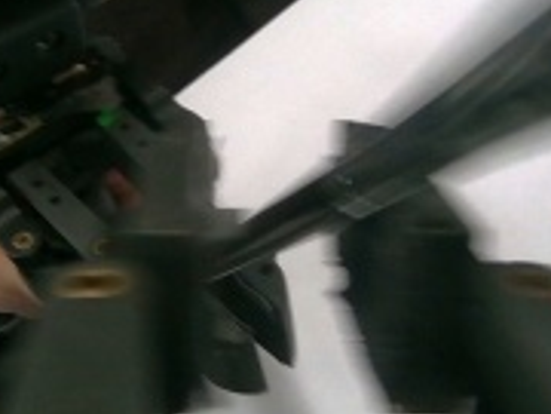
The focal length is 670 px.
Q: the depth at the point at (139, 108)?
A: It's 19.8 cm away.
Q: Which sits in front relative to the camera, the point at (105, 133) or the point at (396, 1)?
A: The point at (105, 133), I think.
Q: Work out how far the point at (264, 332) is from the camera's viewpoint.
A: It's roughly 15.3 cm from the lens.
